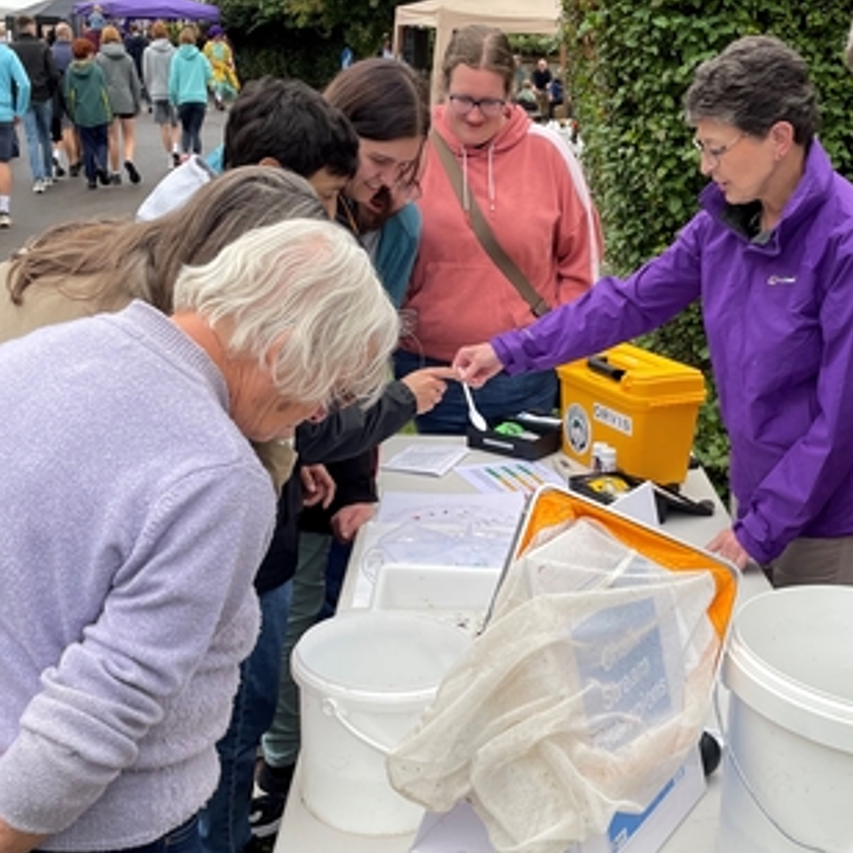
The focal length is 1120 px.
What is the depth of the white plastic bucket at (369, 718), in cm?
153.1
